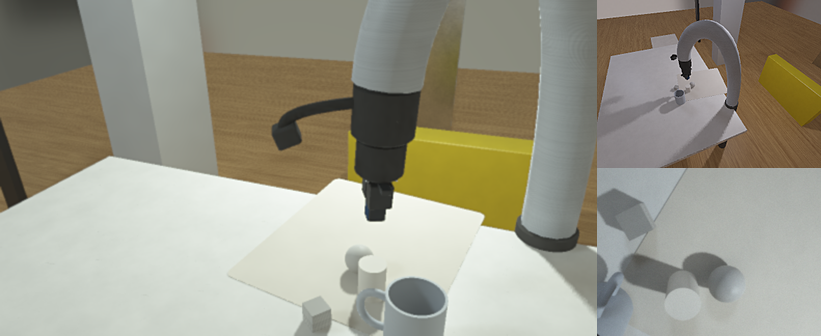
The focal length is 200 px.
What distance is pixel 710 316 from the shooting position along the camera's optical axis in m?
0.260

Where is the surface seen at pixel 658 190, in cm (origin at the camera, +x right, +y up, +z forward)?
(-5.4, 6.5, 21.5)

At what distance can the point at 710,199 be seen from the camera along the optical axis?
22.3 centimetres

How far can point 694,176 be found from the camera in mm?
216

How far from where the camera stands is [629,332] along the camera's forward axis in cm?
25.2

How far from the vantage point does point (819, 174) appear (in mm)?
233

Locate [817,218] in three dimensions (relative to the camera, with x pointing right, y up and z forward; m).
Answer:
(0.124, 0.037, 0.245)

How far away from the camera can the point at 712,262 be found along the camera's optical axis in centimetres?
24.2

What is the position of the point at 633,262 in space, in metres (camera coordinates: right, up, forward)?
(-0.090, -0.013, 0.229)

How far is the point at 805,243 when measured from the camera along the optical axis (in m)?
0.251

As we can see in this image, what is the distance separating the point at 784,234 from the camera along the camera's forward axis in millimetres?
245

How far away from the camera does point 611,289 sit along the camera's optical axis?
0.554 feet
